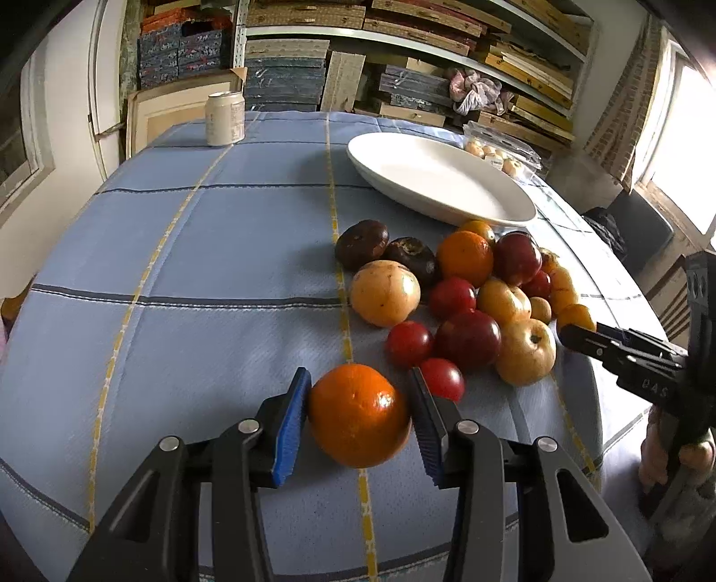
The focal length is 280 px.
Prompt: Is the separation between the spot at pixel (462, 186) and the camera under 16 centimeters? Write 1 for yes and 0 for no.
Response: 0

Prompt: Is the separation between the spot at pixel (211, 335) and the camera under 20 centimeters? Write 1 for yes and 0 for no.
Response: 1

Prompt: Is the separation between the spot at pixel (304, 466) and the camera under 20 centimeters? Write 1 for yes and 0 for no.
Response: 1

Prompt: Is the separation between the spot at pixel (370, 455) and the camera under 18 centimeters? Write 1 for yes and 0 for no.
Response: 1

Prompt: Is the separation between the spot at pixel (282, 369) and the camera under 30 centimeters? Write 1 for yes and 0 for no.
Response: 1

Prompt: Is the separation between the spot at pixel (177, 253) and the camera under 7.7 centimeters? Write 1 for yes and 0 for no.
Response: 0

